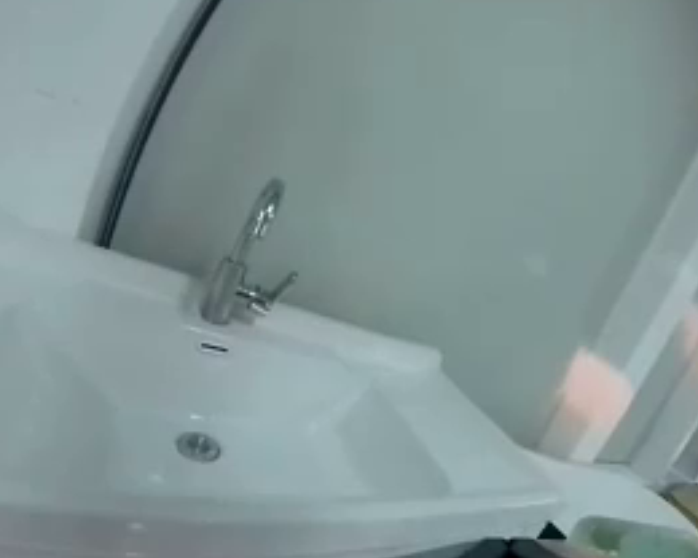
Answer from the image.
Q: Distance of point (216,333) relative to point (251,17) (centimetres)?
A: 58.6 cm
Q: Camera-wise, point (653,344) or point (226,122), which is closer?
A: Point (226,122)
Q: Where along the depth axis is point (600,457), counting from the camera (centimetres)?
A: 167.7 cm
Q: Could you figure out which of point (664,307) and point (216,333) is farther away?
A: Point (664,307)
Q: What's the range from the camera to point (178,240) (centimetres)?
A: 86.4 cm
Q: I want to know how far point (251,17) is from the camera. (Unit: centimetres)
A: 76.6 cm
